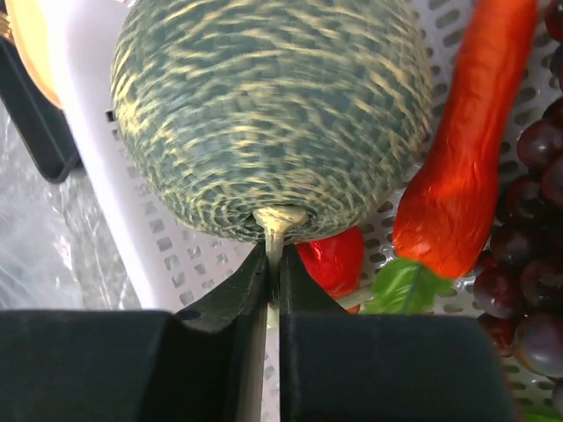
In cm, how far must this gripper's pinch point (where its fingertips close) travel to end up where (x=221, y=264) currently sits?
6.1

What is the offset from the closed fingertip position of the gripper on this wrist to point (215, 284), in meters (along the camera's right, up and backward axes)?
(-0.035, -0.024, -0.045)

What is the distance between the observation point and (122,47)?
0.10m

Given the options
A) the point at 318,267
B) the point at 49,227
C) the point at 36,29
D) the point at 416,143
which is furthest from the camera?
the point at 49,227

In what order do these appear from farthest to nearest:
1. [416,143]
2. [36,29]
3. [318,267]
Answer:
[36,29] → [318,267] → [416,143]

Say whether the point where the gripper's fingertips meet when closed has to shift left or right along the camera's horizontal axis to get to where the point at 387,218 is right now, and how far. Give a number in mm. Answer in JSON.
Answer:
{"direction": "right", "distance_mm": 59}

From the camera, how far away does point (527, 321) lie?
4.91 inches

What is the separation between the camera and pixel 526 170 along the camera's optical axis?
158mm

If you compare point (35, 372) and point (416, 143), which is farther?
point (416, 143)

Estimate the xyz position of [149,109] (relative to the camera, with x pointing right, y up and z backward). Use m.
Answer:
(-0.039, 0.028, -0.097)

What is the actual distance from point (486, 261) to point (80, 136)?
0.20 m

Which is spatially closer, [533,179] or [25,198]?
[533,179]

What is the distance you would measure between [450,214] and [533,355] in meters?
0.06

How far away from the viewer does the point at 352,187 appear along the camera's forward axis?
11.0cm

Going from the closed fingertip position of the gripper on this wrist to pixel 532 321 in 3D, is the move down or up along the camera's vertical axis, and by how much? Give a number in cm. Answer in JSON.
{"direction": "down", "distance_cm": 2.2}

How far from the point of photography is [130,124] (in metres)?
0.10

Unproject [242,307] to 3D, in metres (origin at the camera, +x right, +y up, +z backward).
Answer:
(-0.011, -0.023, -0.081)

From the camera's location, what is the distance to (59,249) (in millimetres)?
474

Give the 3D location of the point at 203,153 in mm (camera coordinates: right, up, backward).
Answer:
(-24, 16, -100)

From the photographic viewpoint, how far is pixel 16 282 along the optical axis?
1.993ft

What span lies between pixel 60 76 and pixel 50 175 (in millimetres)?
275

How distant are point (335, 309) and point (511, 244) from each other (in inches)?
3.90

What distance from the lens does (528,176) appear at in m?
0.14

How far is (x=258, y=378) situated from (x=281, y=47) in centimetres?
8.6

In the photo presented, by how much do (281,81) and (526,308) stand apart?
0.13 meters

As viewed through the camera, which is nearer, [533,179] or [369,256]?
[533,179]

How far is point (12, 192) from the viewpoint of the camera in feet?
1.69
